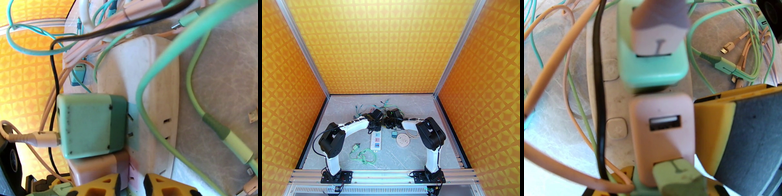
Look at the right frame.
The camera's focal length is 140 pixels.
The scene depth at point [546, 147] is 5 inches.
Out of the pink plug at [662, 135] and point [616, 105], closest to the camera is the pink plug at [662, 135].
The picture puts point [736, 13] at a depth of 5 inches.
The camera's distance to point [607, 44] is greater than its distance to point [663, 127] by 1 inch.
